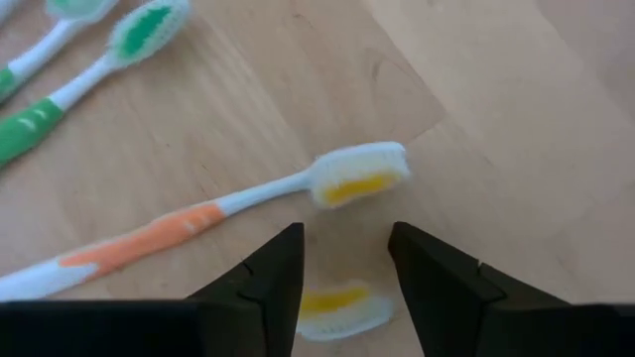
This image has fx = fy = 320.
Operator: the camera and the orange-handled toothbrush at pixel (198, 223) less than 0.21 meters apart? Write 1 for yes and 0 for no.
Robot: 1
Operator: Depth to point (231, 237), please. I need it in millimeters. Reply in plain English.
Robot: Looking through the camera, point (231, 237) is about 102 millimeters away.
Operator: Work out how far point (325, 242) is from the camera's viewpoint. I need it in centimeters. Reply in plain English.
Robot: From the viewpoint of this photo, point (325, 242) is 10.1 centimeters away.
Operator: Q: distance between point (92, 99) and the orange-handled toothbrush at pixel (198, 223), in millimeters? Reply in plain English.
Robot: The Euclidean distance from point (92, 99) to the orange-handled toothbrush at pixel (198, 223) measures 53 millimeters.
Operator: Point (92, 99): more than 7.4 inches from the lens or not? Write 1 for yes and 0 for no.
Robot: 0
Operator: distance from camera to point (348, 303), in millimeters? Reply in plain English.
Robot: Point (348, 303) appears at a camera distance of 101 millimeters.
